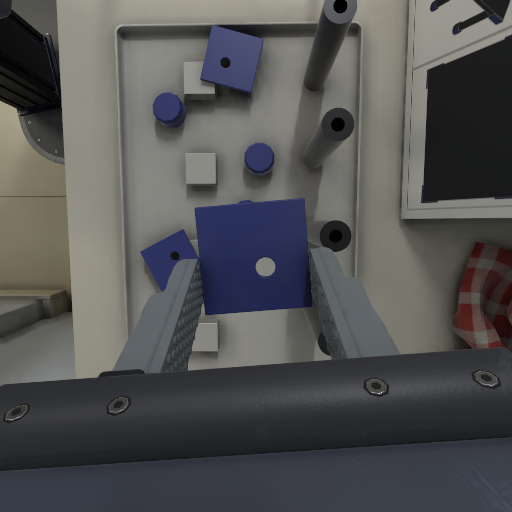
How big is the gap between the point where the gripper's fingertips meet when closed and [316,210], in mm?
214

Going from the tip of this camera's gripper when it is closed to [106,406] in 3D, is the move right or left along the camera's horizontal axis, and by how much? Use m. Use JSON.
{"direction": "left", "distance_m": 0.029}

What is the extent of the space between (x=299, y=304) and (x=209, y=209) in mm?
59

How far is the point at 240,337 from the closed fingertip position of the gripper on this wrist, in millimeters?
227

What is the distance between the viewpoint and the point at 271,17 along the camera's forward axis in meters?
0.348

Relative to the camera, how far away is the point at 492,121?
0.278m

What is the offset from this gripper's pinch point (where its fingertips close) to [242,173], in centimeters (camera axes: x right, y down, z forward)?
(-1.4, -9.2, 19.5)

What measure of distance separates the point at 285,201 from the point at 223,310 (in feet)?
0.188

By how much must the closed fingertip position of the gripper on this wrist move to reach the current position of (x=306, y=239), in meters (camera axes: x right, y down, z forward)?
(0.023, -0.015, -0.006)

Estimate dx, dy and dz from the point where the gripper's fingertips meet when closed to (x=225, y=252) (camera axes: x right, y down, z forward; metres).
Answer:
(-0.014, -0.009, -0.004)

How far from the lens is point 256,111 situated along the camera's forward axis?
0.353 metres

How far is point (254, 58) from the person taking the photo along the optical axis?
330 millimetres

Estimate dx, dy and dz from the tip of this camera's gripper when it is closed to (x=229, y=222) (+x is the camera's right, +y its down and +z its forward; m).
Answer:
(-0.012, -0.023, -0.005)

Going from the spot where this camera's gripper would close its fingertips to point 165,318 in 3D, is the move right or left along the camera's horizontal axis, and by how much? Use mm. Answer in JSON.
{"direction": "left", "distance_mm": 30}

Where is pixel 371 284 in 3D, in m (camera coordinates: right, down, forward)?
(0.122, 0.030, 0.371)

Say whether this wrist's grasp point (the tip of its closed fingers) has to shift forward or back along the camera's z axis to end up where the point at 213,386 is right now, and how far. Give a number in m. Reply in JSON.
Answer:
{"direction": "back", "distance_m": 0.092}

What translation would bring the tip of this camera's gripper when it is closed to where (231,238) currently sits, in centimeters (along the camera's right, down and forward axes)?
(-1.1, -1.6, -0.5)

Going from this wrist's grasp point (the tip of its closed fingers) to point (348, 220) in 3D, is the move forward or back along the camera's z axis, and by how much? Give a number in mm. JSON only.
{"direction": "forward", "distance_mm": 197}

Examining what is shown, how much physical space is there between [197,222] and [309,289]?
5.9 centimetres

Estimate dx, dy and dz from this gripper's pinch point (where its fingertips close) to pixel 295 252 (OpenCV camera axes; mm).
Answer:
(18, -9, -5)
